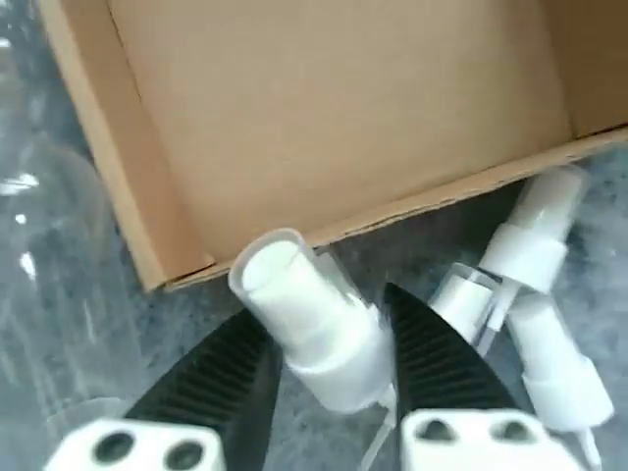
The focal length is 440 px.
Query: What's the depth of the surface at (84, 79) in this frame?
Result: ~104 mm
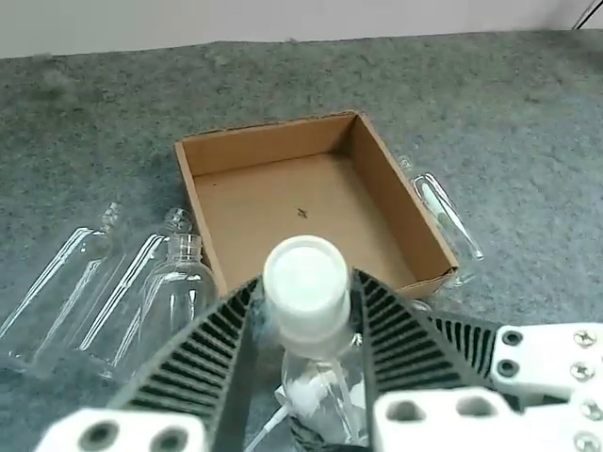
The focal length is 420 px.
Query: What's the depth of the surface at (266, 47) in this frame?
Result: ~472 mm
